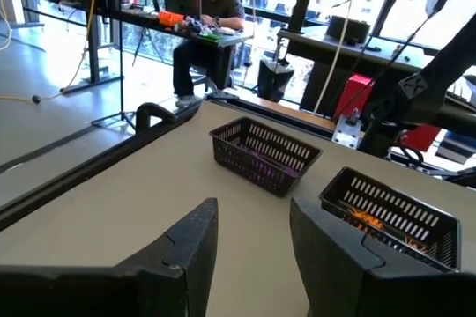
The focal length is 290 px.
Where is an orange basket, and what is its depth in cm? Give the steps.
Position in the image: (170, 18)
Edges: (159, 18), (183, 18)
Size in the image = 183 − 159 = 24 px
Real size ≈ 16.4 cm
Distance = focal length × real size / size in the image = 290 × 16.4 / 24 = 198.2 cm
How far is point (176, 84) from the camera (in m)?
2.72
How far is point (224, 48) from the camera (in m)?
2.08
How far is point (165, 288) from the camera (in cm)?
4.7
